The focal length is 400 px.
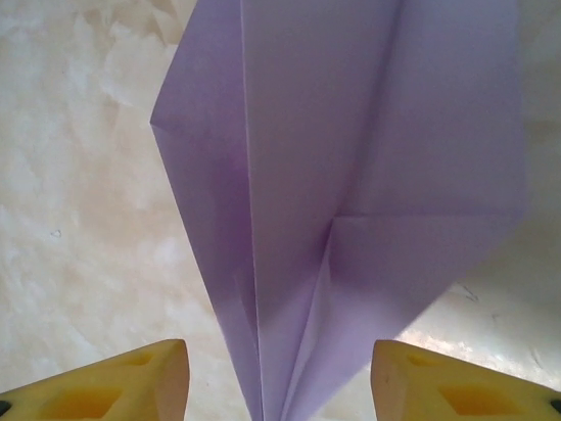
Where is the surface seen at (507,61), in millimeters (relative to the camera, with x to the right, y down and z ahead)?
(60, -39, 105)

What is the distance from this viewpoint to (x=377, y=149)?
0.120 meters

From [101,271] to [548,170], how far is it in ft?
0.586

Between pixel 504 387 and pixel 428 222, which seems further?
pixel 428 222

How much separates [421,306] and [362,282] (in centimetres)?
1.9

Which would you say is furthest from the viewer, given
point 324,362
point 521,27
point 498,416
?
point 324,362

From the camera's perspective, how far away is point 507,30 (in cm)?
10.4

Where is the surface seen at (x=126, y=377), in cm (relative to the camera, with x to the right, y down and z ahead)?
(-2.8, 3.0, 7.2)

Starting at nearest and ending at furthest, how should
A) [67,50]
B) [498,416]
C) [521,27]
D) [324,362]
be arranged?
1. [498,416]
2. [521,27]
3. [324,362]
4. [67,50]

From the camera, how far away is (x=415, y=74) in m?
0.114

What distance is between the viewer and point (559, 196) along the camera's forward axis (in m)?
0.105

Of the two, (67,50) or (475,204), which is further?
(67,50)

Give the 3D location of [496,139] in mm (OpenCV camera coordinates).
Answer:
(59, -19, 109)

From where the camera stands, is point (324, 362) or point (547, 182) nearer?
point (547, 182)

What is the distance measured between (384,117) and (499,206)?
0.041 meters

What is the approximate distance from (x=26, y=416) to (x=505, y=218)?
117 mm

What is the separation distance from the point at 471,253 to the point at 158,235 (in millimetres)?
118

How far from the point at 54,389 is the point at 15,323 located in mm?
195

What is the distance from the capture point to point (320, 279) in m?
0.127

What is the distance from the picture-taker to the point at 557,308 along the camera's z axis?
0.109 m

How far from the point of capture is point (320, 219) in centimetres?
12.1

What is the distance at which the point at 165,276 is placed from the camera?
17.0cm

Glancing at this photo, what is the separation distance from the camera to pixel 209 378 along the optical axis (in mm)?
168
